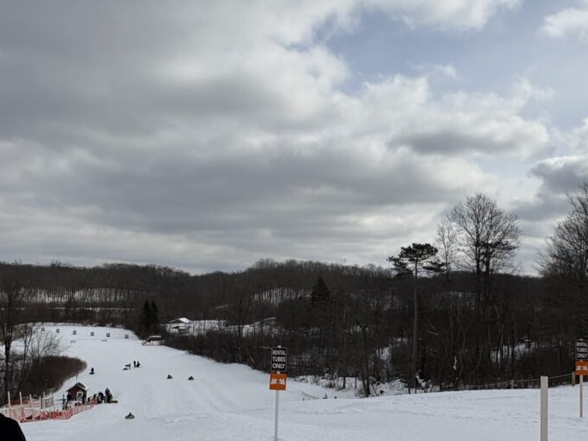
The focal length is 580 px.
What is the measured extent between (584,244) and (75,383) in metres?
49.6

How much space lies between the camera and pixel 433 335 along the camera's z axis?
5779cm

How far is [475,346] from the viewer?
172ft

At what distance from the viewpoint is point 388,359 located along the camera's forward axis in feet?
220

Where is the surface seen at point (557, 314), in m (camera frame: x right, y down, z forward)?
(21.81, 7.77, 46.32)

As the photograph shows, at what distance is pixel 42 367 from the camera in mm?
59112

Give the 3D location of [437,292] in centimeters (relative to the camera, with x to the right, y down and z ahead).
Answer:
(1364, 682, 5386)

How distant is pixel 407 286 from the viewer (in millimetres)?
55250

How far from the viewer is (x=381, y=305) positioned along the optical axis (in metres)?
73.2

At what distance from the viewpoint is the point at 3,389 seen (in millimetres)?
53908

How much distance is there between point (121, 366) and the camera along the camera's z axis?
74953mm

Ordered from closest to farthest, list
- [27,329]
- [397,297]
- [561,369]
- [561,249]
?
[561,249], [561,369], [27,329], [397,297]

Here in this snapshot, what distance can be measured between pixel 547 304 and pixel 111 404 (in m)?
38.5

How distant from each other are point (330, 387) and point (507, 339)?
20.3 metres

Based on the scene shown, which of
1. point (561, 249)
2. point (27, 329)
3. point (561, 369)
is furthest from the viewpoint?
point (27, 329)

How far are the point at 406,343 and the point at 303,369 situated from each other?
1707cm

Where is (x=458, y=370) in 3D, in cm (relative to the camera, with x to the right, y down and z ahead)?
(1487, 1350, 5052)

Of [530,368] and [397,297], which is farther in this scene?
[397,297]

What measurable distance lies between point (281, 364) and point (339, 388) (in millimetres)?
48109

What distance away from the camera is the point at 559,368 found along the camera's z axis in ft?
168

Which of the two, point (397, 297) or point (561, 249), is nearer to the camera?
point (561, 249)

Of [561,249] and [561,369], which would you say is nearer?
[561,249]

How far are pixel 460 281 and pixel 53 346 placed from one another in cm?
4243
